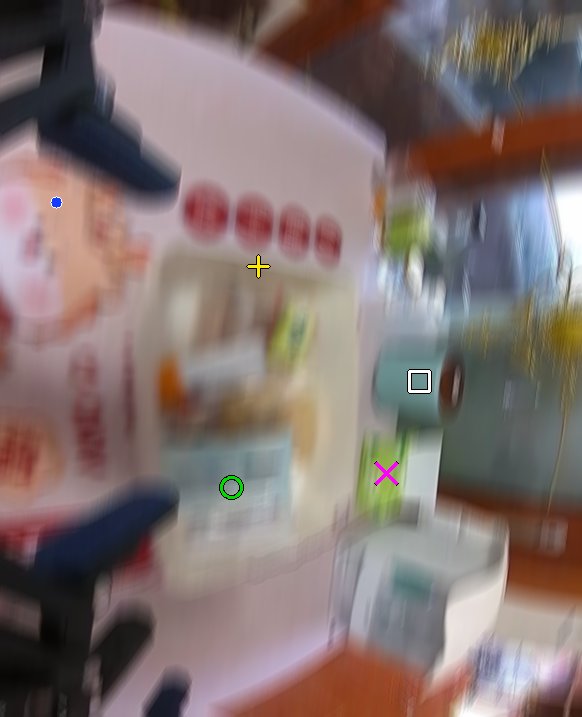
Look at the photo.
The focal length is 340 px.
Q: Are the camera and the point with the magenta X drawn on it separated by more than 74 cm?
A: Nope.
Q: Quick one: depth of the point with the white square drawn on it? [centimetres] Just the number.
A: 50.6
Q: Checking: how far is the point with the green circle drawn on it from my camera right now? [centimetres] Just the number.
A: 30.3
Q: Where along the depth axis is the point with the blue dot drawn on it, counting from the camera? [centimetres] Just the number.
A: 24.3
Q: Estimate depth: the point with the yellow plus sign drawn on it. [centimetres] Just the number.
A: 32.7
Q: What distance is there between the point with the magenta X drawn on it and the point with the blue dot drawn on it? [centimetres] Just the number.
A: 58.2
